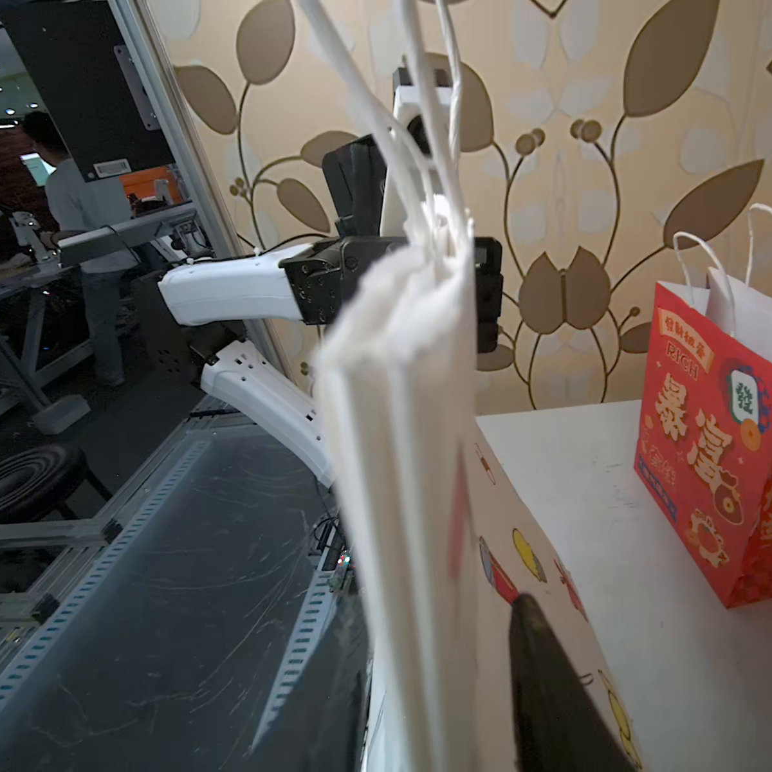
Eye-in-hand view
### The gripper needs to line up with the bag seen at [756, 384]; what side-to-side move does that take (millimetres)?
260 millimeters to the right

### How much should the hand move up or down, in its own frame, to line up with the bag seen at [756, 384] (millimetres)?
76 millimeters down

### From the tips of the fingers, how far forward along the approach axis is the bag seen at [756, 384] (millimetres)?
258 millimeters

